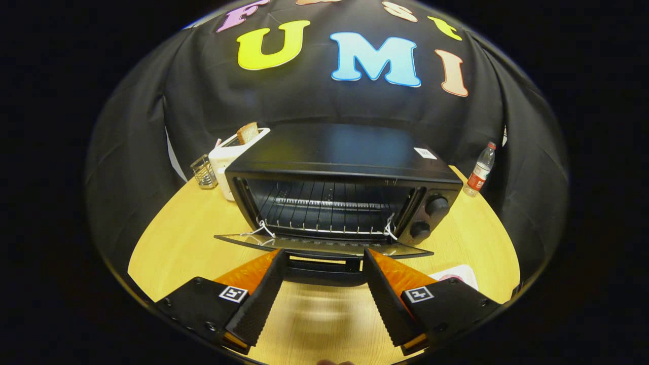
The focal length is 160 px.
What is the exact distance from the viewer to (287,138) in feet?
0.898

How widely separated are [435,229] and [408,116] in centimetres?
50.1

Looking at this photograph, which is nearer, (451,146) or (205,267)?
(205,267)

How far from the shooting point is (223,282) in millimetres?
68

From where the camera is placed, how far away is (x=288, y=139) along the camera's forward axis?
0.882ft

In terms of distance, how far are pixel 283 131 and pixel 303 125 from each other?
54 mm

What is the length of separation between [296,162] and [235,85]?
61.4cm

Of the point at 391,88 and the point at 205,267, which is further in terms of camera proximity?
the point at 391,88

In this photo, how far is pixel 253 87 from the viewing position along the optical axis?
18.71 inches

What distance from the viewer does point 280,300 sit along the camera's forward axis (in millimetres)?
179

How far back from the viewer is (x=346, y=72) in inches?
17.78

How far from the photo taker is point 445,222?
32.9 cm

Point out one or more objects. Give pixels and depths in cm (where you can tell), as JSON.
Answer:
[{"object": "wire holder", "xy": [203, 171]}, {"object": "white toaster", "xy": [230, 157], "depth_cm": 29.2}, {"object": "round wooden table", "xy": [172, 248]}, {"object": "toaster oven", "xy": [344, 187]}, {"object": "bottle", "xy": [479, 175]}, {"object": "handle", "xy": [324, 267]}]

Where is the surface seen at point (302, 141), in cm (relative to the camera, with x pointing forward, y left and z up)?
(25.8, 4.4, 8.3)

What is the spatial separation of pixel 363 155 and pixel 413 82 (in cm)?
55.8

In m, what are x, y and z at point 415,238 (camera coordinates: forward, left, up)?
(0.225, -0.139, -0.099)

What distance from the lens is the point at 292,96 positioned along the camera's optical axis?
51.1cm

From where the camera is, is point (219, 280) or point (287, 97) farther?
point (287, 97)
